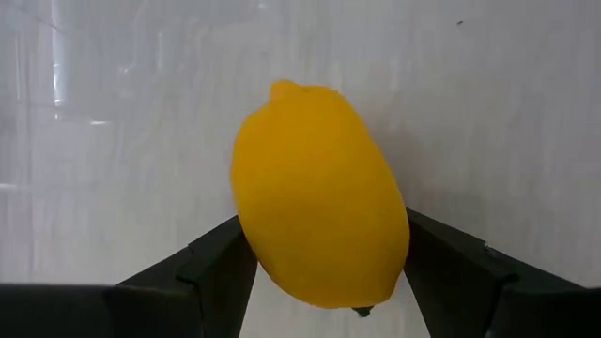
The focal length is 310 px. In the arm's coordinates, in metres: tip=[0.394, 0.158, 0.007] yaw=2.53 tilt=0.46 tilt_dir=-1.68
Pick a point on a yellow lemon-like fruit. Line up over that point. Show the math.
Yellow lemon-like fruit: at (320, 206)
Going straight down, the gripper lands at: (331, 225)
Gap right in the picture ~ 0.002 m
Gap up in the picture ~ 0.009 m
Picture right, in the arm's axes = (cos(yaw), sin(yaw)) = (cos(2.53), sin(2.53)) = (-0.819, 0.574)
Picture up, in the arm's axes = (-sin(yaw), cos(yaw)) = (-0.574, -0.819)
Move = gap right * picture right + gap up * picture up = 0.002 * (-0.819, 0.574) + 0.009 * (-0.574, -0.819) = (-0.007, -0.006) m
Goal = tip + move = (0.394, 0.158) + (-0.007, -0.006) = (0.387, 0.152) m
Length of the move = sqrt((-0.007)**2 + (-0.006)**2) = 0.009 m
Lined up before the move (within 0.02 m)? 0.009 < 0.02, so yes
